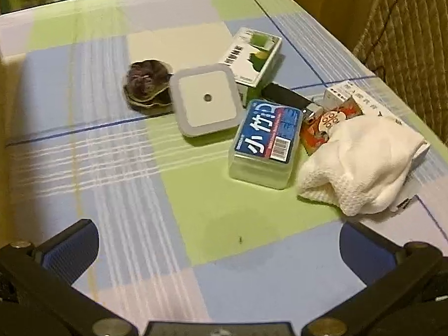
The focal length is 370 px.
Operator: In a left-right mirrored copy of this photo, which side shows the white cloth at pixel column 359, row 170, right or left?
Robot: Left
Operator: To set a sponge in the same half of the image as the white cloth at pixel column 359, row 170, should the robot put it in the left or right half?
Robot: Right
